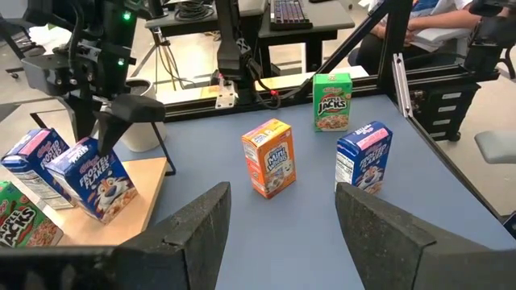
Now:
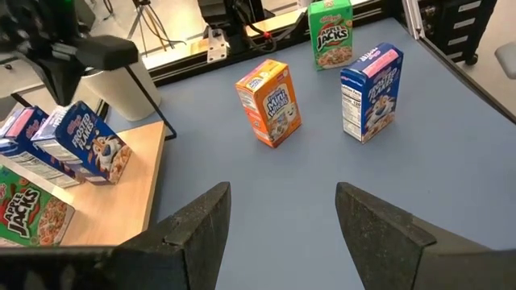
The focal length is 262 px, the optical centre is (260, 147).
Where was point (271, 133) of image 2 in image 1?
[267, 185]
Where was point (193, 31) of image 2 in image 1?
[202, 71]
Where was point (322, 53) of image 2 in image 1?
[321, 117]
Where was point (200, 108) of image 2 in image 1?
[202, 149]
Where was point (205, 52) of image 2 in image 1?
[214, 98]
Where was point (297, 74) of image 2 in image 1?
[296, 135]
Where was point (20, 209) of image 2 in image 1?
[14, 227]
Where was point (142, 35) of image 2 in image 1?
[155, 69]
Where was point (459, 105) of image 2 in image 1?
[440, 183]
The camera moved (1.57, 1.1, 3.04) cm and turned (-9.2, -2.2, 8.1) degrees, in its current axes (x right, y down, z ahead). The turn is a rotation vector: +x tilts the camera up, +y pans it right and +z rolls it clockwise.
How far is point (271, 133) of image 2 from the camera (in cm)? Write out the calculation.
In image 1: (267, 185)
Lens distortion: small
Without the rotation = (267, 185) rotated by (9.2, 2.2, -8.1) degrees = (279, 141)
Shift in x = 279 - 271 = 8 px, too small to triangulate
Estimated depth ≈ 41.2 cm
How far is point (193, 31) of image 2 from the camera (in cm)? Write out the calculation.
In image 1: (202, 71)
Lens distortion: small
Without the rotation = (202, 71) rotated by (9.2, 2.2, -8.1) degrees = (196, 33)
Shift in x = 196 - 193 = 3 px, too small to triangulate
Estimated depth ≈ 263.5 cm
